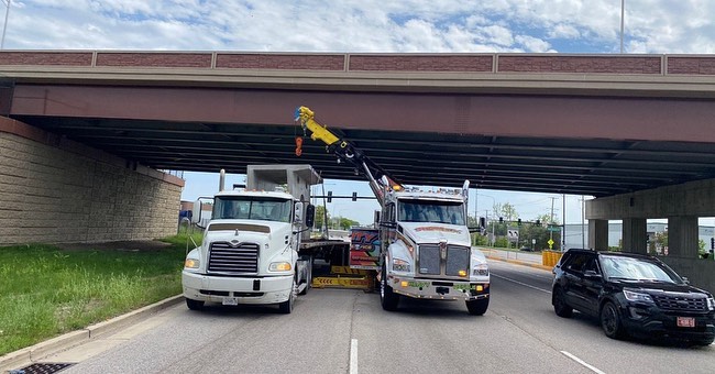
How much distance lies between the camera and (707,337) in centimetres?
998

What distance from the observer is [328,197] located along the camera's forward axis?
2316cm

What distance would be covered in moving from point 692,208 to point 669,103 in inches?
490

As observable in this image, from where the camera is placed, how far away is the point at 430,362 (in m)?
7.81

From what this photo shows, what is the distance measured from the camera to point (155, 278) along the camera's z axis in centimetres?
1545

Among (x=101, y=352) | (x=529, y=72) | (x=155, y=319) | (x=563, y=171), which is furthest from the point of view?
(x=563, y=171)

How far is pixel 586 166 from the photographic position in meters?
25.1

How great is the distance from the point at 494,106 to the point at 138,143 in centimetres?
1768

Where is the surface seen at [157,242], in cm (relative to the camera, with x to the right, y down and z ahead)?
(-1311, 365, 3522)

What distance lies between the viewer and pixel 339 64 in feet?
60.0

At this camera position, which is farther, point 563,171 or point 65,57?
point 563,171

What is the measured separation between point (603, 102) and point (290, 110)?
10318 mm

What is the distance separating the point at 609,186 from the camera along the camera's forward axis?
33312mm

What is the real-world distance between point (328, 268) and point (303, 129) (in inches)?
217

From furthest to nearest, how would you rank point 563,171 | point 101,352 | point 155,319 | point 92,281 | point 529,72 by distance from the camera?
point 563,171, point 529,72, point 92,281, point 155,319, point 101,352

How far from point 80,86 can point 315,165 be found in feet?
43.0

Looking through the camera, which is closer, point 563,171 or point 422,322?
point 422,322

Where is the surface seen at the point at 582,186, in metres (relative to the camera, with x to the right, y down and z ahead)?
(14.33, -0.04, 34.16)

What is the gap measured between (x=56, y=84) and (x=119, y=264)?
7133mm

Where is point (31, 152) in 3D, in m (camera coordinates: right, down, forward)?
(-13.17, -1.40, 21.66)

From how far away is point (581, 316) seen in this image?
14250mm

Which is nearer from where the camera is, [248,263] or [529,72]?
[248,263]

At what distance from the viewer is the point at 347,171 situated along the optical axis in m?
30.8
